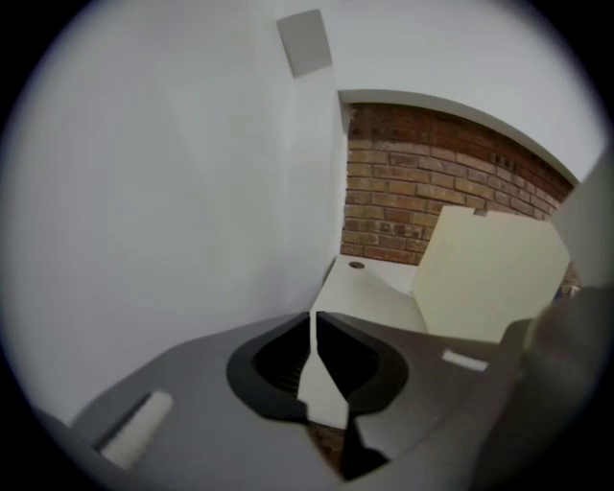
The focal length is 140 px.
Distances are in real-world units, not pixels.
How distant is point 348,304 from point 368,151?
1.949 feet

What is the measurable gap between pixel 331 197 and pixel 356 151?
0.278 metres

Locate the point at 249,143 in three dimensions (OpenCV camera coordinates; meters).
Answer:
(-0.132, -0.223, 0.268)

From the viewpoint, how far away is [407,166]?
48.4cm

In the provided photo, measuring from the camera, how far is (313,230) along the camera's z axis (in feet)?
1.580

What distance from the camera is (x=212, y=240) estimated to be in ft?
0.744

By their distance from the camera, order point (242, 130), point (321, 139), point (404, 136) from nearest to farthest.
point (242, 130)
point (321, 139)
point (404, 136)

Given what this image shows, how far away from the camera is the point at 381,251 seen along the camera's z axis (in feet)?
2.025

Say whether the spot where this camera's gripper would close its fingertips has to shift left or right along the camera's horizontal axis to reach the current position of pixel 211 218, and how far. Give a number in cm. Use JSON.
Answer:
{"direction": "left", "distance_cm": 17.8}

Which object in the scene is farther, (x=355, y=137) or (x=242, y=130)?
(x=355, y=137)

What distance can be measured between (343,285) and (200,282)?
392mm

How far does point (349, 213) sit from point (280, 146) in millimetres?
394

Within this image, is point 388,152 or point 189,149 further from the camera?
point 388,152

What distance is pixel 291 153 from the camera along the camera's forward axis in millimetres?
424

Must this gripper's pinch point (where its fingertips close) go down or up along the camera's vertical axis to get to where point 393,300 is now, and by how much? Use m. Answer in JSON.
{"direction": "down", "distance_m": 0.116}

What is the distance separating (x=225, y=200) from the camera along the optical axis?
0.241m

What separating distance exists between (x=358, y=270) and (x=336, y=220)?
0.712 feet

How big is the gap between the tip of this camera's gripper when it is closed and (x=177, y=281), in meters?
0.216

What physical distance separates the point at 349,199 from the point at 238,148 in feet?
1.589

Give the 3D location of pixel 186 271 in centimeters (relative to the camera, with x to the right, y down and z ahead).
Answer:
(-19.3, 4.4, 18.4)

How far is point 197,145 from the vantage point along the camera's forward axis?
0.556 ft

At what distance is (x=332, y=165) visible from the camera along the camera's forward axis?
43.3 centimetres

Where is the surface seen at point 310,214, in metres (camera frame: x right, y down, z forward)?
(0.002, -0.098, 0.470)

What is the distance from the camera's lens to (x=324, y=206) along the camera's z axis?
1.473 feet

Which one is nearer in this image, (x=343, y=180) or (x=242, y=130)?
(x=242, y=130)

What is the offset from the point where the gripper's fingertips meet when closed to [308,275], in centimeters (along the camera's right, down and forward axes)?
(-1.2, 6.6, 42.0)

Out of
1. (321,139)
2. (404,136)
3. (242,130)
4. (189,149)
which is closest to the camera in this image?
(189,149)
